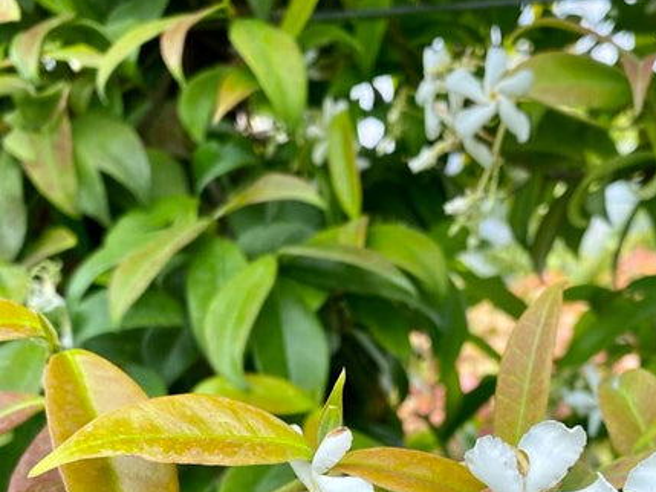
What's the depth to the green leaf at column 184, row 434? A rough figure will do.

13 inches

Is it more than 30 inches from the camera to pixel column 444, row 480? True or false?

false

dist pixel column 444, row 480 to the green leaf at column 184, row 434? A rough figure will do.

2 inches

